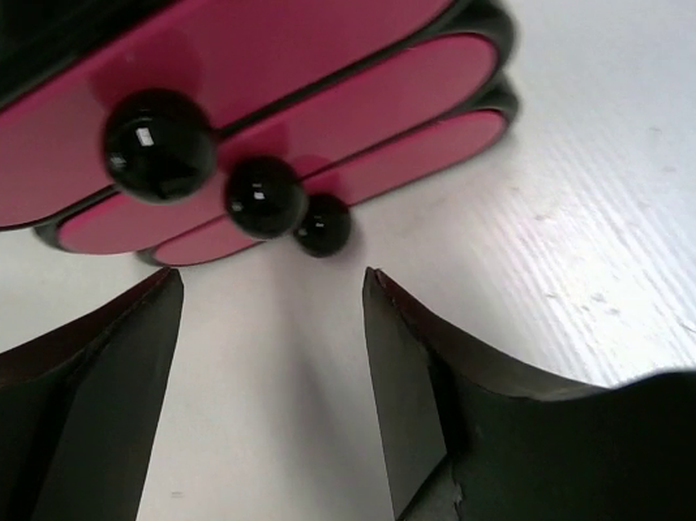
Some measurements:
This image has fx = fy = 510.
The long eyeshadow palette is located 6 centimeters from the end effector's fingertips.
